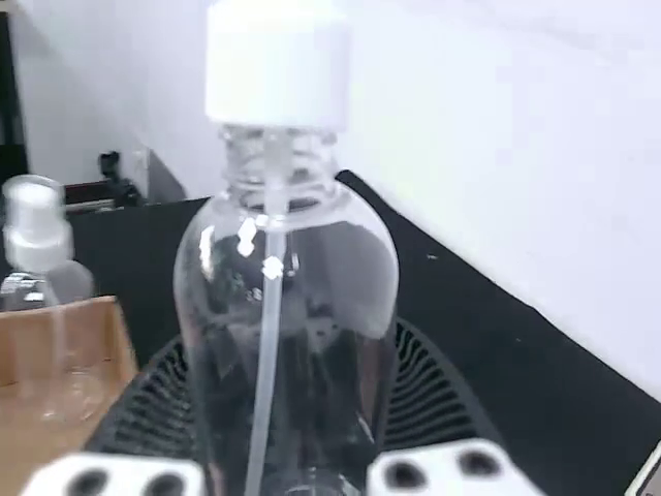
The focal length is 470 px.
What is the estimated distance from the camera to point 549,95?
0.403m

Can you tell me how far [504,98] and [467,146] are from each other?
62 millimetres

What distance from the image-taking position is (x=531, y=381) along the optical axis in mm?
363

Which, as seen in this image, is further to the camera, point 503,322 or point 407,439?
point 503,322

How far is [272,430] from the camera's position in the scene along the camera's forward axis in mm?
96

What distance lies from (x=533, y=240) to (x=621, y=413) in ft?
0.548

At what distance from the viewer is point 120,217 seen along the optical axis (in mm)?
414

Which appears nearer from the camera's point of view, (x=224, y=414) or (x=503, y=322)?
(x=224, y=414)

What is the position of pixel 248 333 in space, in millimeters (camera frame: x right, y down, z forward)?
(-15, 18, 92)

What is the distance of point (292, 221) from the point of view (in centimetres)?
8.8

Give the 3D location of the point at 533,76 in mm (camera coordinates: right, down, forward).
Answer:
(181, -143, 408)

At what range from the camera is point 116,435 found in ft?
0.272

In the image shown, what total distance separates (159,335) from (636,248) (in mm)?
380

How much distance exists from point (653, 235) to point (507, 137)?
14.7cm

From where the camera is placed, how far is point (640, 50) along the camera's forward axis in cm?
34.9

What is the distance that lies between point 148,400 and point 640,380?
0.432m

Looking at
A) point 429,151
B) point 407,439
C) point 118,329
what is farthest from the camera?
point 429,151

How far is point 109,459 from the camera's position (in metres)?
0.076

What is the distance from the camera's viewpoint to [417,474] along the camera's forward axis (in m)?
0.076

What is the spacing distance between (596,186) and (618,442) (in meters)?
0.204

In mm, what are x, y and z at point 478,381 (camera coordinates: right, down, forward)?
(115, 104, 350)

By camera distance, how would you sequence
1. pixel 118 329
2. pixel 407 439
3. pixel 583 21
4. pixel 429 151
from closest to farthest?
1. pixel 407 439
2. pixel 118 329
3. pixel 583 21
4. pixel 429 151
